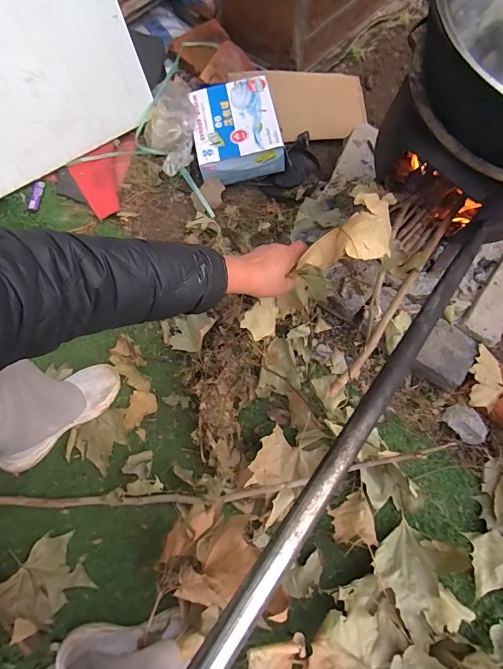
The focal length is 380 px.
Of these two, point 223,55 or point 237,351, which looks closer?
point 237,351

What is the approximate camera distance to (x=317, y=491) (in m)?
0.346

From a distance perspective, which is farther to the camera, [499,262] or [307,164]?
[307,164]

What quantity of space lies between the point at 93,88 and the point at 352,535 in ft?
3.441

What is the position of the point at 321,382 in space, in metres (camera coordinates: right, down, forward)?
(0.118, 0.080, 0.645)

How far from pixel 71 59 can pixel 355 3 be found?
0.797 meters

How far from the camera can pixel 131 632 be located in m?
0.651

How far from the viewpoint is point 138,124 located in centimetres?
92.1

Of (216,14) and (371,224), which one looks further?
(216,14)

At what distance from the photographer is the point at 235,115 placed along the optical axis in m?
0.886

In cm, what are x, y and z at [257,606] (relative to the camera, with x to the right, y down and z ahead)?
(0.5, 21.2, 30.0)

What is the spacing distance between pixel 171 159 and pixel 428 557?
3.139 ft

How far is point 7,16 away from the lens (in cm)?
69.2

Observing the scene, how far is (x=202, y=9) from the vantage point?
41.32 inches

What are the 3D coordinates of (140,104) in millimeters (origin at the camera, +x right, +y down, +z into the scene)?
(-270, -561, 901)

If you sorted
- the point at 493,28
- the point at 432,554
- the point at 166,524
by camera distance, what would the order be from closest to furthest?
the point at 493,28 < the point at 432,554 < the point at 166,524

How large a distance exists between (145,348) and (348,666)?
653 millimetres

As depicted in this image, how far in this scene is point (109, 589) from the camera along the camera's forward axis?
68.8cm

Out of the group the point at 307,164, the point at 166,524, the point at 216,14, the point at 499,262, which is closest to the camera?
the point at 166,524

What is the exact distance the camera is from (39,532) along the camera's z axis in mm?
722

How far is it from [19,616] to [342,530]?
571 mm

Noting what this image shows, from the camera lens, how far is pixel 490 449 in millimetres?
792

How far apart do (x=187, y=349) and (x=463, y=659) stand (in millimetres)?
678
